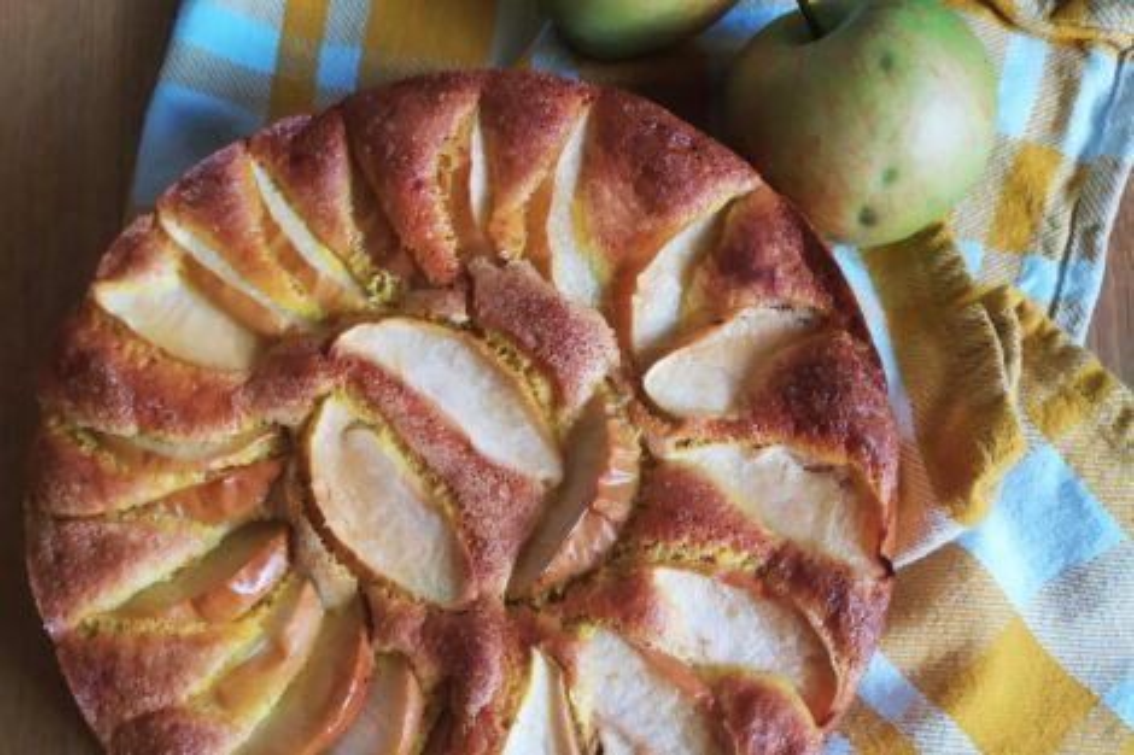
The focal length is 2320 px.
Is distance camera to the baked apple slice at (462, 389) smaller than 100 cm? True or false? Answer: True.
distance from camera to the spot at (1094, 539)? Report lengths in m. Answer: 0.702 m.
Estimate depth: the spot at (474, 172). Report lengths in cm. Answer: 66.2 cm.
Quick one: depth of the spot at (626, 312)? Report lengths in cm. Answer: 65.0 cm.
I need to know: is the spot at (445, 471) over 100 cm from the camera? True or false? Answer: False.
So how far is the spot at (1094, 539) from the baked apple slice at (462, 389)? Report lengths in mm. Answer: 201 mm.
